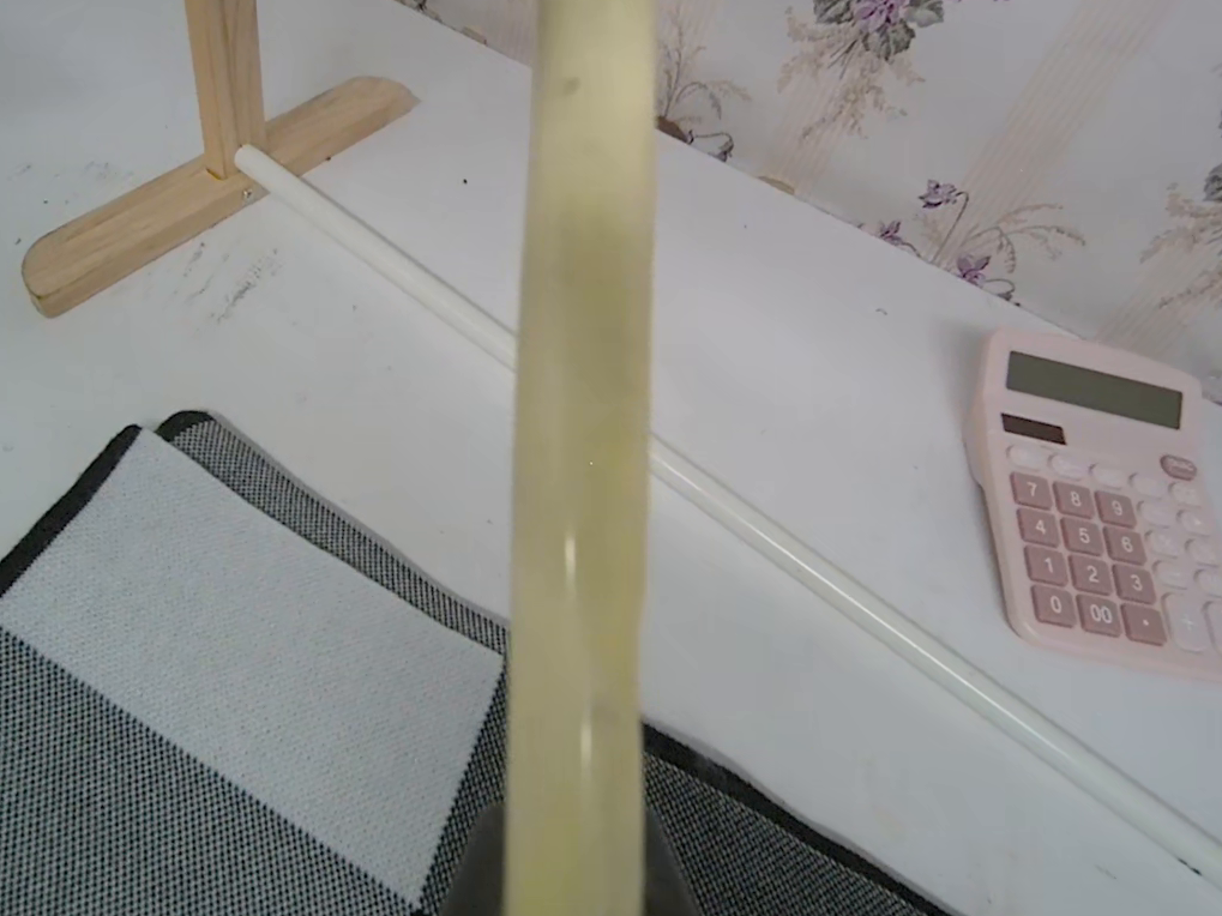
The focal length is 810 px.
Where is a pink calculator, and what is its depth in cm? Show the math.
Position in the image: (1084, 432)
Edges: (1065, 337), (1139, 667)
Apparent span = sqrt((1139 - 1065)^2 + (667 - 337)^2) = 338 px
Actual span ≈ 15.0 cm
Distance = focal length * actual span / apparent span = 810 * 15.0 / 338 = 35.9 cm
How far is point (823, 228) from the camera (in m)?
0.499
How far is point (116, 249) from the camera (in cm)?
35.8
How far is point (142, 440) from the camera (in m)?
0.303
